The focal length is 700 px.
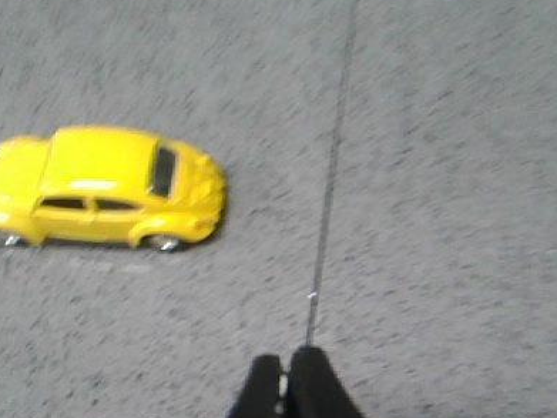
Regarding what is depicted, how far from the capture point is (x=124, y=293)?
297mm

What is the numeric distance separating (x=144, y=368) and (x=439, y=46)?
21.5 cm

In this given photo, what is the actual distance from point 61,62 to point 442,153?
0.656ft

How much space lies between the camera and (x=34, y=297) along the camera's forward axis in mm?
299

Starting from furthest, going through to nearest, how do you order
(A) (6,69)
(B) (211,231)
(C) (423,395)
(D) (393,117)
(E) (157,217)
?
(A) (6,69)
(D) (393,117)
(B) (211,231)
(E) (157,217)
(C) (423,395)

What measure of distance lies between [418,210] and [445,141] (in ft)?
0.13

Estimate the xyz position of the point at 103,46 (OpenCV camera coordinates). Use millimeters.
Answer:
(-92, -86, 373)

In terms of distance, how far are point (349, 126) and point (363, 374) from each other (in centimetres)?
12.2

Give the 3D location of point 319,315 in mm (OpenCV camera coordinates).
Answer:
(17, 44, 286)

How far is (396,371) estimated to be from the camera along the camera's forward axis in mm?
272

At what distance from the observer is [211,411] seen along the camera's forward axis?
10.56 inches

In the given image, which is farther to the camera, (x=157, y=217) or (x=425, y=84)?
(x=425, y=84)

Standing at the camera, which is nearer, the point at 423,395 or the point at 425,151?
the point at 423,395

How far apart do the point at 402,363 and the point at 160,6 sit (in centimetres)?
23.3

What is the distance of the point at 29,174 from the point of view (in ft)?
0.98

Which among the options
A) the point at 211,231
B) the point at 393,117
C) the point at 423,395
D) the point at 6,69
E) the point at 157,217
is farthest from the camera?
the point at 6,69

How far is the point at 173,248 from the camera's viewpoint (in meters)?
0.31

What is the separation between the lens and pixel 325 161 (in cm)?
32.6

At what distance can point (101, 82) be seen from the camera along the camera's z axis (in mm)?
360

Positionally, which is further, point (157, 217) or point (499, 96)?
point (499, 96)

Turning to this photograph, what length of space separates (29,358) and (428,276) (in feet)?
0.55

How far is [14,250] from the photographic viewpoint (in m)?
0.31

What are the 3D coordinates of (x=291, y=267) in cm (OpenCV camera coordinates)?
(0.5, 2.5, 29.8)
